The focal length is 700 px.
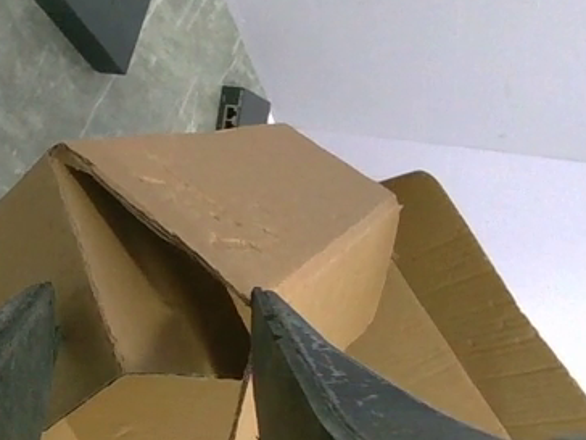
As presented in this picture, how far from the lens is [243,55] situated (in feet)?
2.601

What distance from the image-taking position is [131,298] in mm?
149

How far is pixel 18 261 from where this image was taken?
0.155 meters

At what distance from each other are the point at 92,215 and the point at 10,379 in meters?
0.062

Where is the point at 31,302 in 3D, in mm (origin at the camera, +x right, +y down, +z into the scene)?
(-49, 15, 124)

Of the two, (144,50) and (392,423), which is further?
(144,50)

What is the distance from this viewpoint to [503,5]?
0.660 metres

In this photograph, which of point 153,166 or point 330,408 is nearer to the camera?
point 330,408

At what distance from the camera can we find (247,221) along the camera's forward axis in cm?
18.8

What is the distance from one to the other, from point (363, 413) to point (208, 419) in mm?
338

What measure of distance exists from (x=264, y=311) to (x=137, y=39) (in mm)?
417

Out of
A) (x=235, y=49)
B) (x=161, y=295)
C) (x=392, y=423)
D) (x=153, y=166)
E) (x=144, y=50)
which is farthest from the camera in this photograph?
(x=235, y=49)

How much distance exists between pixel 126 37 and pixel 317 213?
31.5cm

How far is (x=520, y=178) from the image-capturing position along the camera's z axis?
89.8 cm

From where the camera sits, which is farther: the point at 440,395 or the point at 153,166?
the point at 440,395

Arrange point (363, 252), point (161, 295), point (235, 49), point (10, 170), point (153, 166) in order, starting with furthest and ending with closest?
1. point (235, 49)
2. point (10, 170)
3. point (363, 252)
4. point (153, 166)
5. point (161, 295)

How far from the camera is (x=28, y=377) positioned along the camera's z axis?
114 millimetres

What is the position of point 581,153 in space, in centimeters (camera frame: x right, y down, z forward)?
(33.2, -7.7, 87.3)

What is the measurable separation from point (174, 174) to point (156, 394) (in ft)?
0.821

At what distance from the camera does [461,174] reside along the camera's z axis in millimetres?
911

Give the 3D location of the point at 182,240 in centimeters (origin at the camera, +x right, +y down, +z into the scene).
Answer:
(-2.6, 0.5, 15.8)

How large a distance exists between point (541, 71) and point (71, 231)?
68.0 cm

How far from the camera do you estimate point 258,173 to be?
0.750 feet
